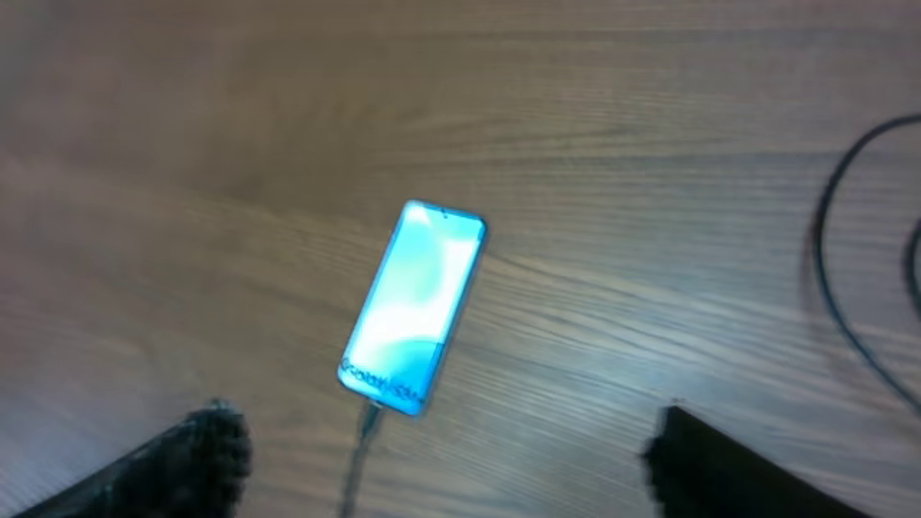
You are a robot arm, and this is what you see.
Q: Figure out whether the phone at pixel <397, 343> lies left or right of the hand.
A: Left.
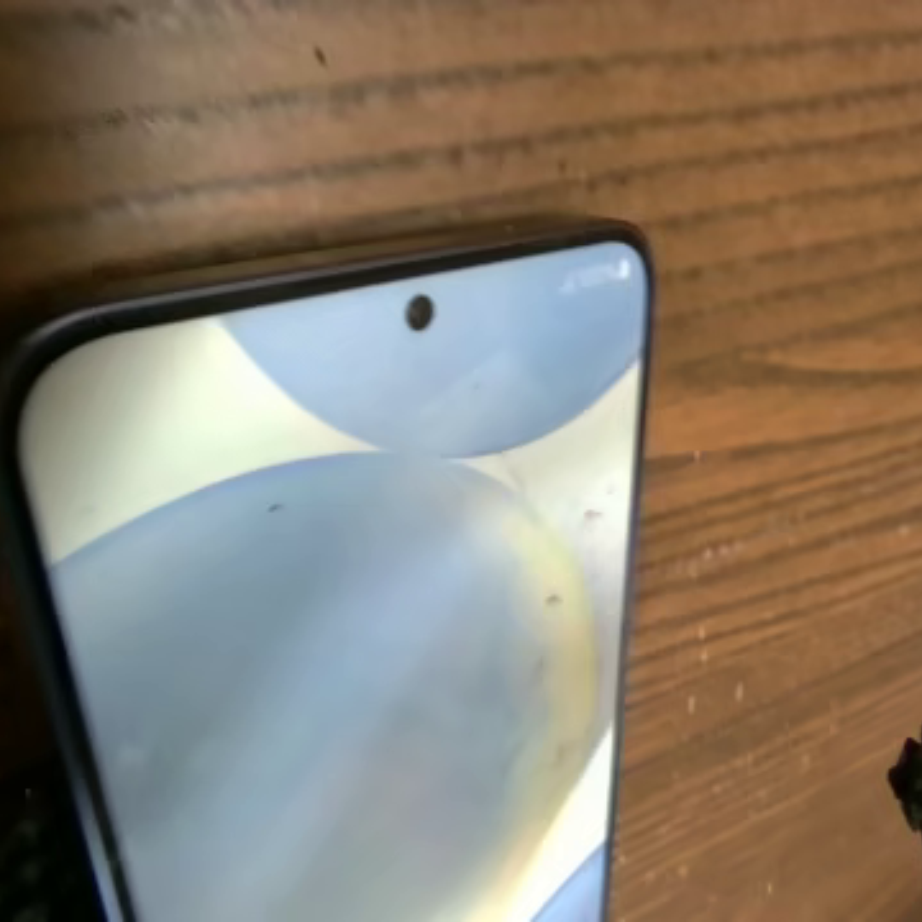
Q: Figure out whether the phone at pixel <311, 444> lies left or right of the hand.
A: Left.
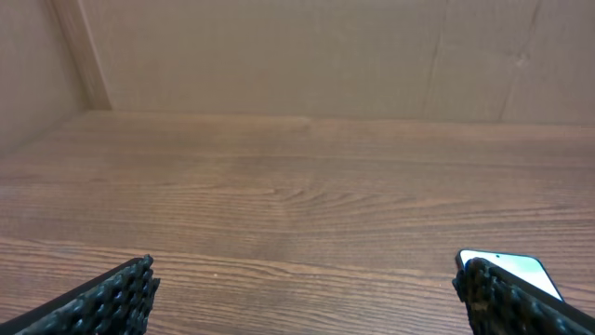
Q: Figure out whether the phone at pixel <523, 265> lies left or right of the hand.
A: Right.
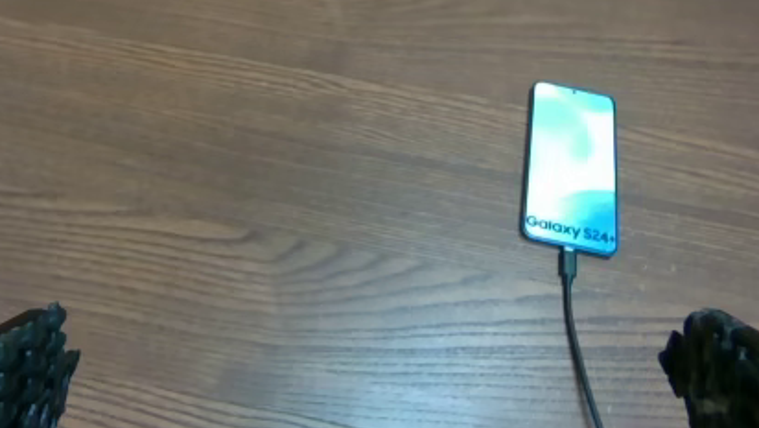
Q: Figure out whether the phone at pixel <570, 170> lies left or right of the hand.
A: Right.
